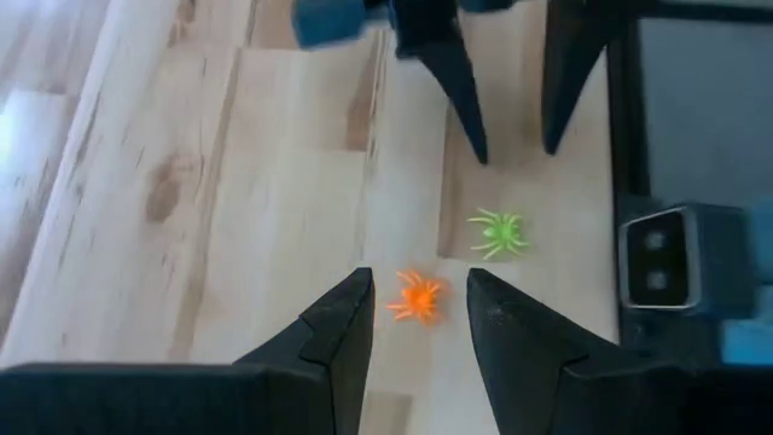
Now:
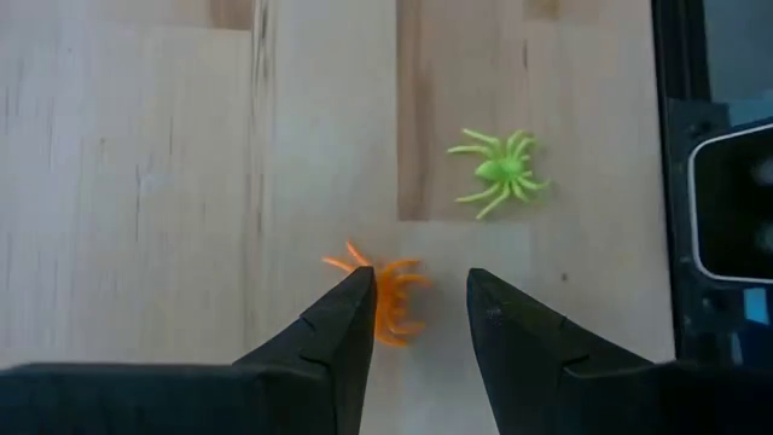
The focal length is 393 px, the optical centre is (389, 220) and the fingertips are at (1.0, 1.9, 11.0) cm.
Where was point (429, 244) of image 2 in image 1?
[453, 271]
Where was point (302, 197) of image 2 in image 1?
[385, 240]
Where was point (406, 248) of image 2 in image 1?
[439, 272]
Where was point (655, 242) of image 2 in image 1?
[603, 283]
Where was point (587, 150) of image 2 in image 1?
[559, 224]
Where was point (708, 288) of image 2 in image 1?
[643, 318]
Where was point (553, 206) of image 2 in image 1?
[533, 256]
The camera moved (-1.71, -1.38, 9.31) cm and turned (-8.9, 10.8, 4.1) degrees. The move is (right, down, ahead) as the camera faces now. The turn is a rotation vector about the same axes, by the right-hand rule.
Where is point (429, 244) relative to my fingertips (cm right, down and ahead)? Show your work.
In image 1: (453, 271)
Lens distortion: small
With the camera's turn undone = (453, 271) rotated by (8.9, -10.8, -4.1) degrees = (379, 207)
Shift in x = 379 − 429 = -50 px
Pixels from centre = 379 − 389 = -10 px
Depth = (focal length × move right − pixels from centre × move ahead) / shift = (393 × (-1.71) − (-10) × 9.31) / (-50) = (-672.03 − (-93.1)) / (-50) = -578.93 / (-50) = 11.6 cm
Right of the camera = (x − centre x) × depth / focal length = (429 − 389) × 11.6 / 393 = 1.2 cm
Down from the camera = (y − centre y) × depth / focal length = (244 − 220) × 11.6 / 393 = 0.7 cm
From the fingertips = (right, down, depth) − fingertips = (1.2, 0.7, 11.6) − (1.0, 1.9, 11.0) = (0.2, -1.2, 0.6) cm
Is that point where the fingertips would close? maybe
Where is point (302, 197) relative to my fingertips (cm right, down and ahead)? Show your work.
In image 1: (385, 240)
Lens distortion: small
With the camera's turn undone = (385, 240) rotated by (8.9, -10.8, -4.1) degrees = (309, 181)
Shift in y = 181 − 197 = -16 px
Pixels from centre = 181 − 220 = -39 px
Depth = (focal length × move down − pixels from centre × move ahead) / shift = (393 × (-1.38) − (-39) × 9.31) / (-16) = (-542.34 − (-363.09)) / (-16) = -179.25 / (-16) = 11.2 cm
Right of the camera = (x − centre x) × depth / focal length = (302 − 389) × 11.2 / 393 = -2.5 cm
Down from the camera = (y − centre y) × depth / focal length = (197 − 220) × 11.2 / 393 = -0.7 cm
From the fingertips = (right, down, depth) − fingertips = (-2.5, -0.7, 11.2) − (1.0, 1.9, 11.0) = (-3.5, -2.6, 0.2) cm
Is that point where the fingertips would close? no
